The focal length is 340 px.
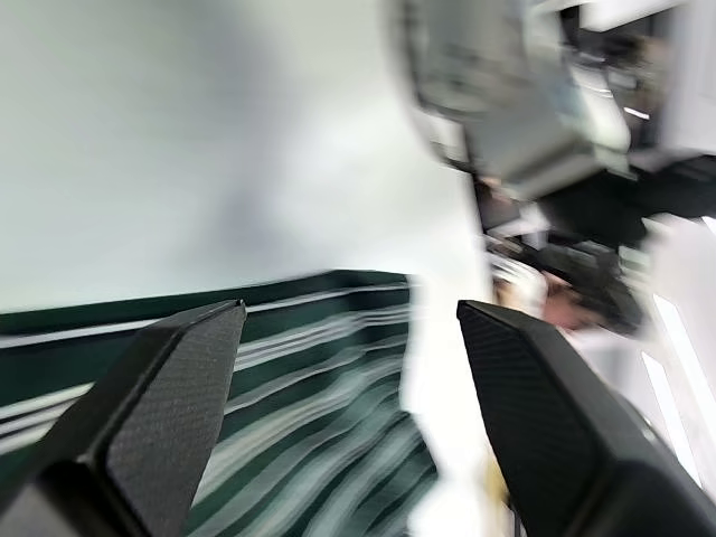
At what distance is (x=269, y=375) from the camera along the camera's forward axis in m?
0.182

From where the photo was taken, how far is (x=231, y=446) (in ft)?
0.518

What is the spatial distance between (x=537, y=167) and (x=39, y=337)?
23.2cm

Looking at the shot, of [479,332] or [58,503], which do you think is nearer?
[58,503]

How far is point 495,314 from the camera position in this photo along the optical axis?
80mm

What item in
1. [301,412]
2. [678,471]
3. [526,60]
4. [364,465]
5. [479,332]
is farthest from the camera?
[364,465]

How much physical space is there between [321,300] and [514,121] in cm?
15.0

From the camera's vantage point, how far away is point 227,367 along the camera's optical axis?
9.1 centimetres

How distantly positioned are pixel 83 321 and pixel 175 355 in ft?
0.260

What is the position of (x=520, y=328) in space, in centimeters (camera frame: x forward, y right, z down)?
(7.0, 3.4, 0.8)

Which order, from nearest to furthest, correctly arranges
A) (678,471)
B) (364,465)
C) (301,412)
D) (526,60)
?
1. (678,471)
2. (526,60)
3. (301,412)
4. (364,465)

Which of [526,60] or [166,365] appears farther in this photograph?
[526,60]

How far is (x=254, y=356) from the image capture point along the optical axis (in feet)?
0.573

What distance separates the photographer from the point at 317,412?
0.212m

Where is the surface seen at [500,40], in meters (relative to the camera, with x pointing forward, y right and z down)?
(0.159, 0.068, -0.116)

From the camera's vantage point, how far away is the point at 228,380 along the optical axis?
0.091 meters

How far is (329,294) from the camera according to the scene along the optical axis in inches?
9.21

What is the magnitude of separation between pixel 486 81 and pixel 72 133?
17.7cm

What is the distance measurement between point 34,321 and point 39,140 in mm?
61

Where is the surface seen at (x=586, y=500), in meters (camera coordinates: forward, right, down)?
(0.054, 0.037, 0.033)

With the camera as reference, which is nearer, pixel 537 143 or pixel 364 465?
pixel 537 143

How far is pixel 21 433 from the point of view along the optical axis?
0.332ft

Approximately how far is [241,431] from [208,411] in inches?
3.77
